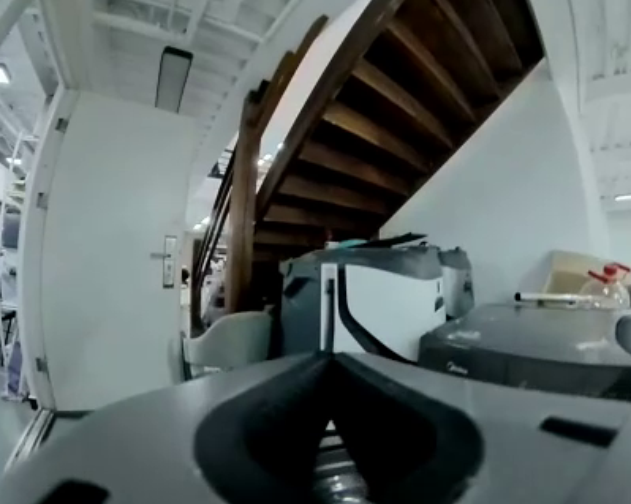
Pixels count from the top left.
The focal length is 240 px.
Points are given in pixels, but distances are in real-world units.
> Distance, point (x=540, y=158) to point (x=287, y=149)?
As the crow flies, point (x=540, y=158) to point (x=287, y=149) is 1.74 m.
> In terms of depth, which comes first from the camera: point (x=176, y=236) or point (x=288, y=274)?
Of the two, point (x=176, y=236) and point (x=288, y=274), the one nearest the camera is point (x=288, y=274).
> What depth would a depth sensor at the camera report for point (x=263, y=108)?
Point (x=263, y=108) appears at a camera distance of 1.49 m.
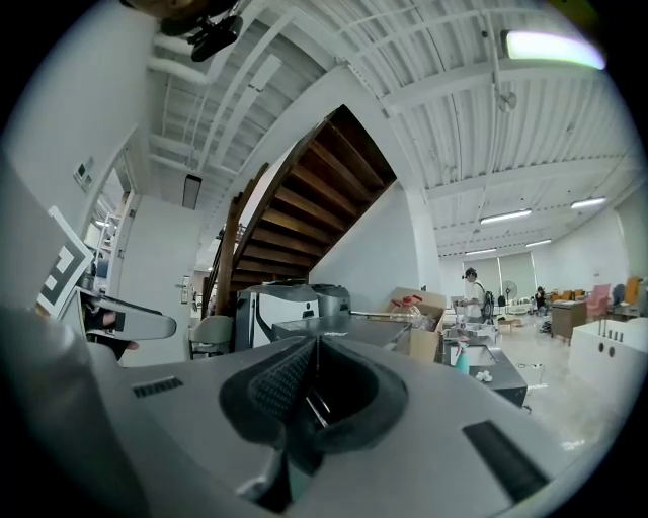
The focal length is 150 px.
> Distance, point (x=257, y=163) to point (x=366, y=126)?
As the crow flies, point (x=257, y=163) to point (x=366, y=126) is 1.14 m.
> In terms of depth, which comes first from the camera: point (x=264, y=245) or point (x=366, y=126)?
Of the two, point (x=264, y=245) and point (x=366, y=126), the one nearest the camera is point (x=366, y=126).
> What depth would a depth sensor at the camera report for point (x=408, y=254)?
Point (x=408, y=254) appears at a camera distance of 1.67 m.
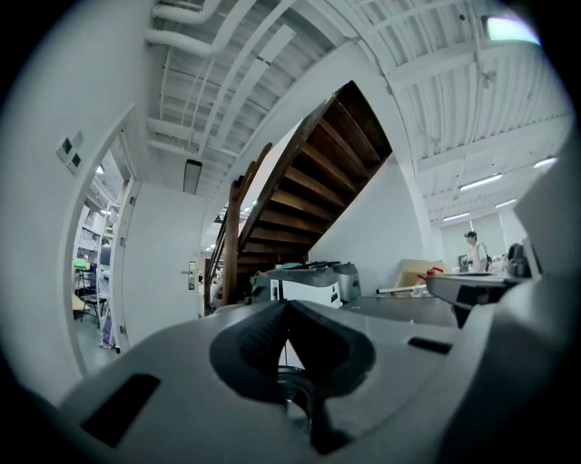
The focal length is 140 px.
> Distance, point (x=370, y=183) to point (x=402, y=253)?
As the crow flies, point (x=370, y=183) to point (x=402, y=253) is 1.05 m.
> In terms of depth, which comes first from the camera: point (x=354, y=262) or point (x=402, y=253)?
Of the two, point (x=354, y=262) and point (x=402, y=253), the one nearest the camera is point (x=402, y=253).
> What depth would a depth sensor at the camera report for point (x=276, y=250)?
Point (x=276, y=250) appears at a camera distance of 2.09 m.
